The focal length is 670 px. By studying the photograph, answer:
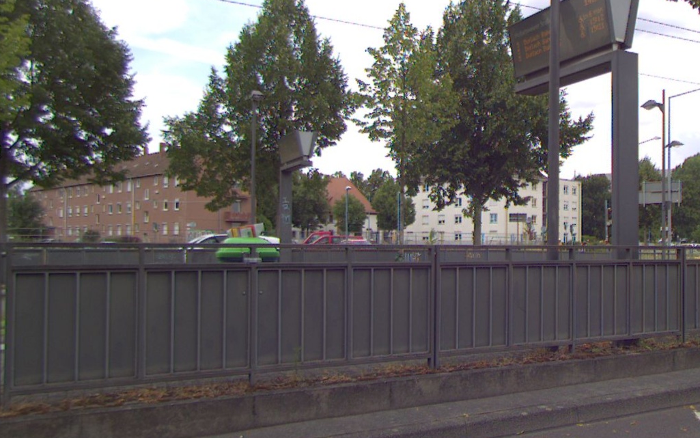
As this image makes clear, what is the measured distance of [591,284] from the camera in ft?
19.5

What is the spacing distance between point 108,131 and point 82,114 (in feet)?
4.09

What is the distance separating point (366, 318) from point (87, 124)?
74.7ft

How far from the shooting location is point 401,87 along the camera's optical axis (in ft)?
55.6

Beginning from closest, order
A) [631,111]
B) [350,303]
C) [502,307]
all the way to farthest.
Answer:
[350,303] → [502,307] → [631,111]

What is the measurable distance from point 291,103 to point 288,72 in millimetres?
1592

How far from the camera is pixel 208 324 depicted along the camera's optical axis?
4.66 meters

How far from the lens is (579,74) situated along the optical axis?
273 inches

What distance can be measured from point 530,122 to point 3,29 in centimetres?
2108

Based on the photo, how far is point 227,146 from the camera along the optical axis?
28.3 meters

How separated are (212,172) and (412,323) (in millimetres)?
23854

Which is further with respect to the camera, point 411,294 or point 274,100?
point 274,100

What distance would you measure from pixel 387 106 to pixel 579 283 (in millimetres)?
12239

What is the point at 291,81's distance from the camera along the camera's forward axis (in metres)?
28.6

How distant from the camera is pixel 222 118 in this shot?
2907 cm

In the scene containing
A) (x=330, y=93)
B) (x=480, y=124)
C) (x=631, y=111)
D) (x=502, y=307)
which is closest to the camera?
(x=502, y=307)

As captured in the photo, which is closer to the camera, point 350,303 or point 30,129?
point 350,303

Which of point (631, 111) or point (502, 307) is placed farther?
point (631, 111)

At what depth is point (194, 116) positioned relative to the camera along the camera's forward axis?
94.3 feet

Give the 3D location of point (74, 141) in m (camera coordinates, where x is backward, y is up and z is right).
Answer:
(-26.97, 2.73, -9.94)

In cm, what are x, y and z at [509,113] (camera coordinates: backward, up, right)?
(-2929, 453, 712)

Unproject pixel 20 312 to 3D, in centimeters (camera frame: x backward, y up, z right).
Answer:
(-429, -52, -188)

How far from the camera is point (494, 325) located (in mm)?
5528
